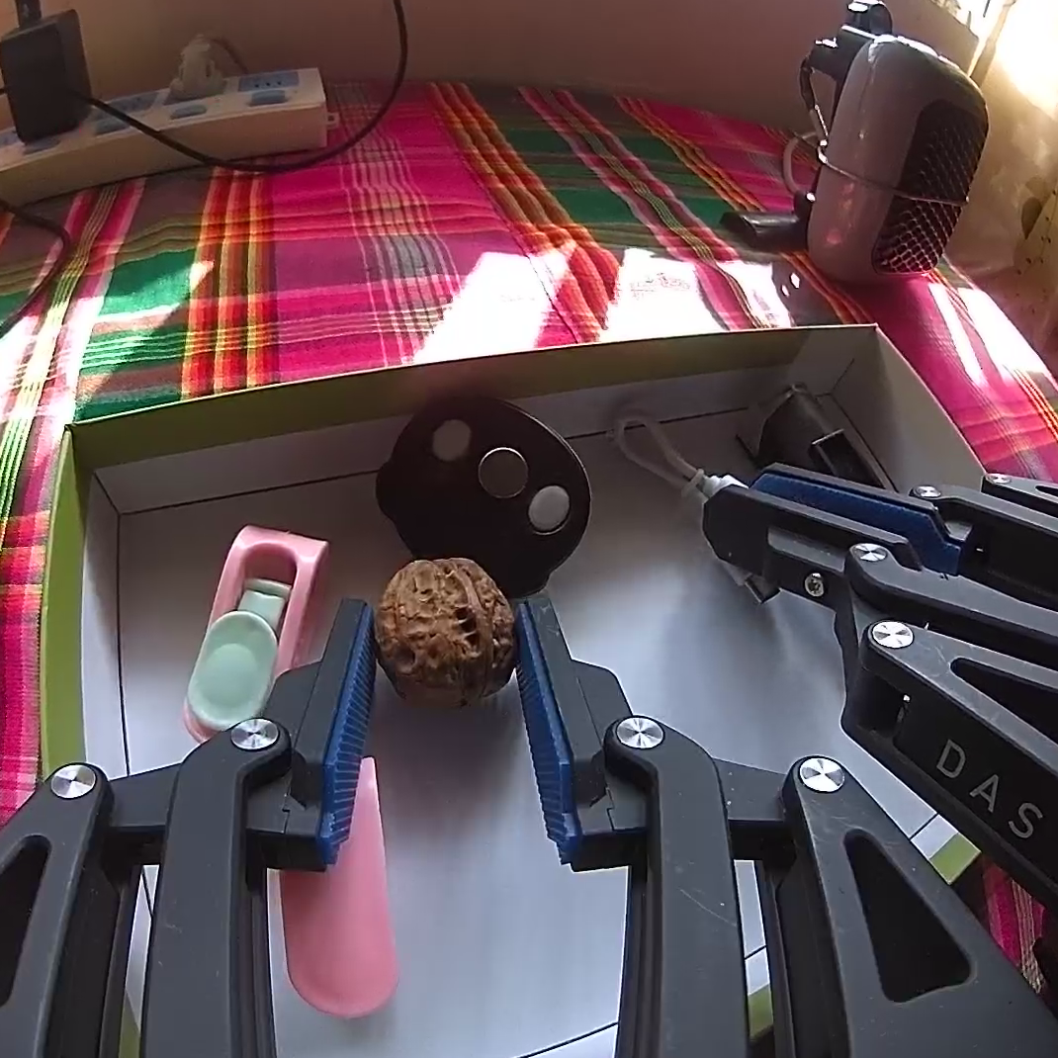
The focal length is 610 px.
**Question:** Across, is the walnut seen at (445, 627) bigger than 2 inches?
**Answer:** No.

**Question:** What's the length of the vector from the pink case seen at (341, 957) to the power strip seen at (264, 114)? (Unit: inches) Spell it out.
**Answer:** Twelve inches.

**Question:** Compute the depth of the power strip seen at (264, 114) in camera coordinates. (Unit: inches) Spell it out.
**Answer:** Ten inches.

